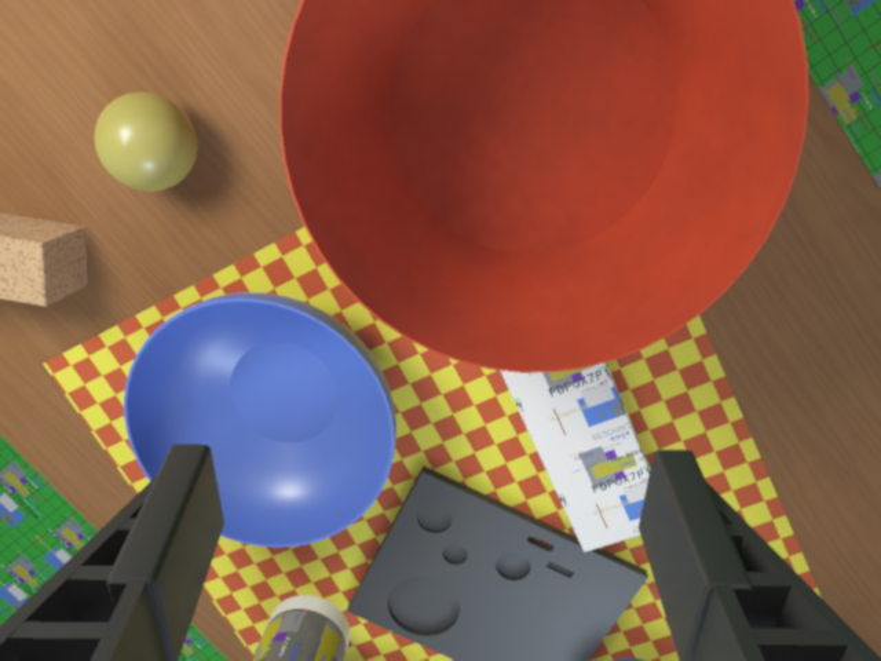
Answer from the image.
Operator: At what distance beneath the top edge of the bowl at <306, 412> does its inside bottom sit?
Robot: 0.055 meters
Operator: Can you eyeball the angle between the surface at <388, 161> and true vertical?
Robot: 25°
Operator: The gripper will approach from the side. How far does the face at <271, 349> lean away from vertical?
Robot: 88°
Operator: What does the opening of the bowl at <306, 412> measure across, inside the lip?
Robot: 0.170 meters
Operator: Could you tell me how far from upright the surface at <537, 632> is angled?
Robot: 90°
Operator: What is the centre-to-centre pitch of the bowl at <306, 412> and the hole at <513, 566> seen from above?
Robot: 0.207 meters
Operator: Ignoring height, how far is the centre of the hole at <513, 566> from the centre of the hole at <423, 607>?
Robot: 0.078 meters
